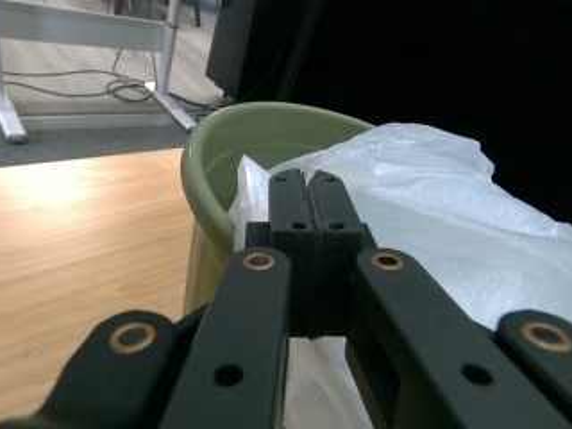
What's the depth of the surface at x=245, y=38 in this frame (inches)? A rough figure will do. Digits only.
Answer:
71
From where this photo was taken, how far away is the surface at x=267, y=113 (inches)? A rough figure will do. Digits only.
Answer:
11
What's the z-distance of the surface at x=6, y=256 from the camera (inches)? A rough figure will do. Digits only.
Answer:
13
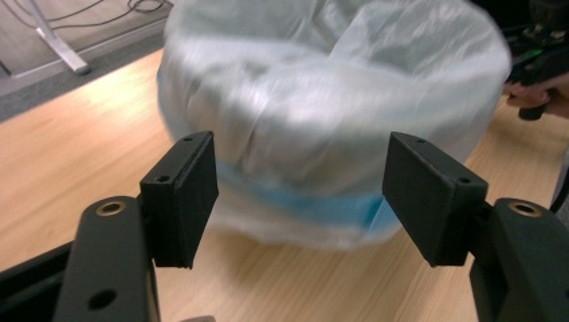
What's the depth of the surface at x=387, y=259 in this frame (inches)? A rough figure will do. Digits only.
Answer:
12
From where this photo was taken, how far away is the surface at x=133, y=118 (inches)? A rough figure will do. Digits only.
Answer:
16
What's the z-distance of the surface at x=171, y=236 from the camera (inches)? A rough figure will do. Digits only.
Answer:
3
